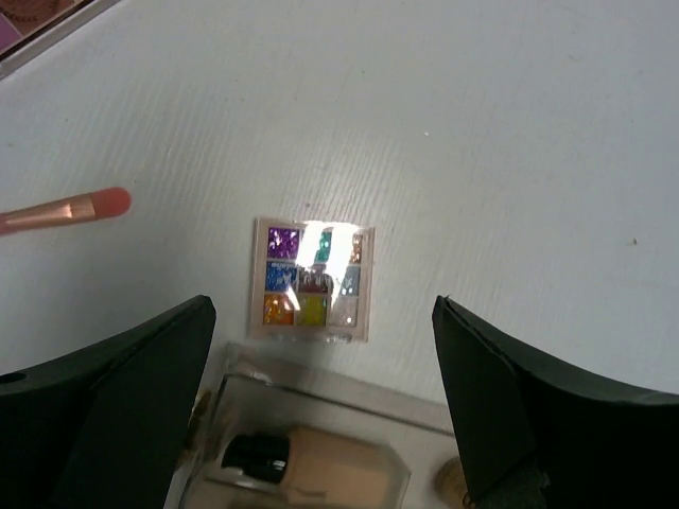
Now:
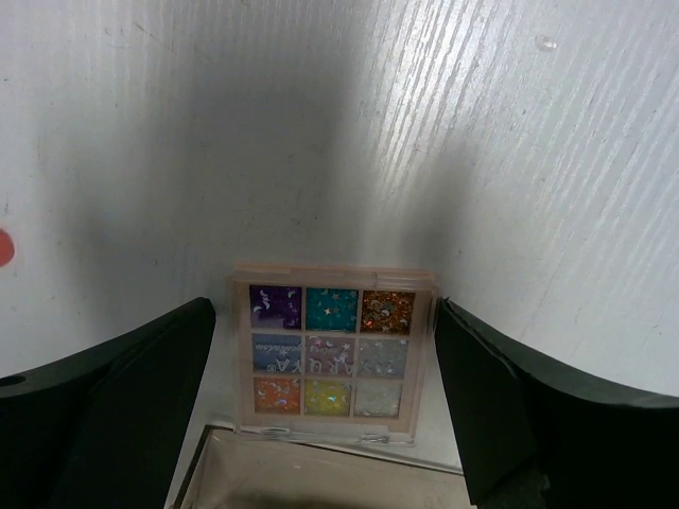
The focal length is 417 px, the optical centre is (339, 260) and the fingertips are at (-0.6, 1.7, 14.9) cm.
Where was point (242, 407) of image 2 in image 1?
[255, 321]
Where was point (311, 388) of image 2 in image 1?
[301, 305]
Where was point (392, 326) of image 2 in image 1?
[350, 258]
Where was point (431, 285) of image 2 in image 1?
[372, 232]
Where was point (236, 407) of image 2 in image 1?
[249, 321]
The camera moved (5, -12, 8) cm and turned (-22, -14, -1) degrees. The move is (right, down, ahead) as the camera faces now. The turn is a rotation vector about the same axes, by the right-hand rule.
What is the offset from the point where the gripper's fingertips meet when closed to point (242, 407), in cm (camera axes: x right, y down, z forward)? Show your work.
In image 1: (255, 321)
Lens distortion: small
Corrected for the turn = (255, 321) rotated by (22, 14, 1) degrees = (359, 157)
Disparity in y = 157 - 407 = -250 px
Pixels from centre = 157 - 260 = -103 px
Depth = (focal length * move down - pixels from centre * move ahead) / disparity = (417 * (-12) - (-103) * 8) / (-250) = (-5004 - (-824)) / (-250) = -4180 / (-250) = 16.7 cm
Right of the camera = (x - centre x) * depth / focal length = (242 - 339) * 16.7 / 417 = -3.9 cm
Down from the camera = (y - centre y) * depth / focal length = (407 - 260) * 16.7 / 417 = 5.9 cm
Offset = (right, down, depth) - fingertips = (-3.9, 5.9, 16.7) - (-0.6, 1.7, 14.9) = (-3.3, 4.2, 1.8) cm
Between the fingers? no
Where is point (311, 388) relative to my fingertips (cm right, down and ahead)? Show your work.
In image 1: (301, 305)
Lens distortion: small
Corrected for the turn = (301, 305) rotated by (22, 14, 1) degrees = (406, 141)
Disparity in y = 141 - 388 = -247 px
Pixels from centre = 141 - 260 = -119 px
Depth = (focal length * move down - pixels from centre * move ahead) / disparity = (417 * (-12) - (-119) * 8) / (-247) = (-5004 - (-952)) / (-247) = -4052 / (-247) = 16.4 cm
Right of the camera = (x - centre x) * depth / focal length = (311 - 339) * 16.4 / 417 = -1.1 cm
Down from the camera = (y - centre y) * depth / focal length = (388 - 260) * 16.4 / 417 = 5.0 cm
Offset = (right, down, depth) - fingertips = (-1.1, 5.0, 16.4) - (-0.6, 1.7, 14.9) = (-0.5, 3.3, 1.5) cm
Between the fingers? no
